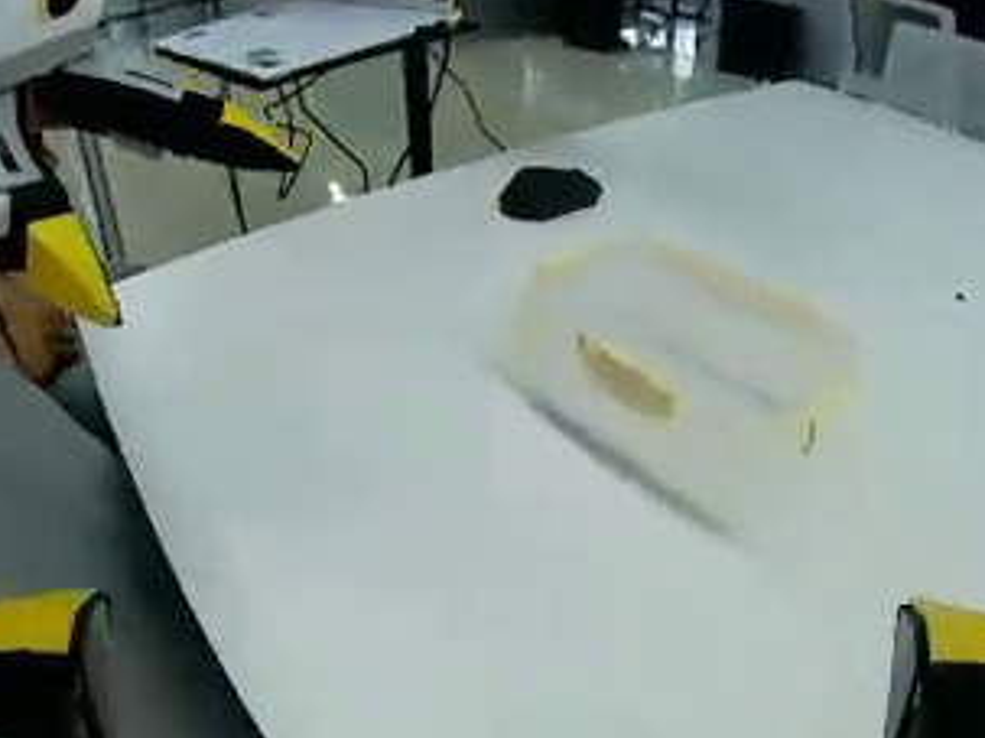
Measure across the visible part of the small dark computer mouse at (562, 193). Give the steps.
Real span ≈ 9.5 cm
Endpoints: (502, 193), (599, 193)
Apparent span = 599 - 502 = 97 px
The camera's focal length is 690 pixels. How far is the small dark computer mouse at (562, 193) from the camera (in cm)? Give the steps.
Distance = focal length · real span / apparent span = 690 · 9.5 / 97 = 67.6 cm
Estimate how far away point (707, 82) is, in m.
4.04
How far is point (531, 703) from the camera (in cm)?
24.0
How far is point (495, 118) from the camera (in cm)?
337.0
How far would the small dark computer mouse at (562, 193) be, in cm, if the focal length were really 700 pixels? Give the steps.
Distance = focal length · real span / apparent span = 700 · 9.5 / 97 = 68.6 cm
